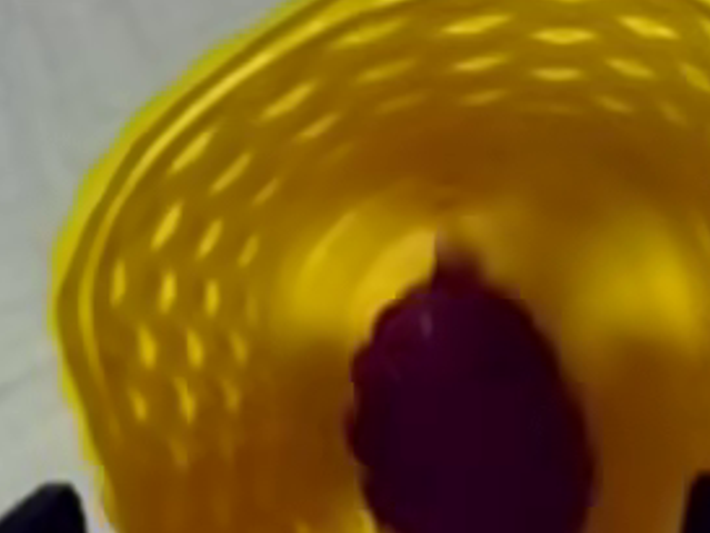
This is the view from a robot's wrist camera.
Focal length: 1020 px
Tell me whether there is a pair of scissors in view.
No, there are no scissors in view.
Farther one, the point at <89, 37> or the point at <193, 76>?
It would be the point at <89, 37>.
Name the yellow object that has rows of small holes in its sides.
A plastic basket
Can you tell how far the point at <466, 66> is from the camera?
That's 0.258 metres.
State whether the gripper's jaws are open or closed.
The jaws are open, with their dark tips far apart.
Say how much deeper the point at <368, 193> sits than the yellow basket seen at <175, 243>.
Just about 0.054 metres.
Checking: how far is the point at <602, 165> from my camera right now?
The point at <602, 165> sits about 0.292 metres away.
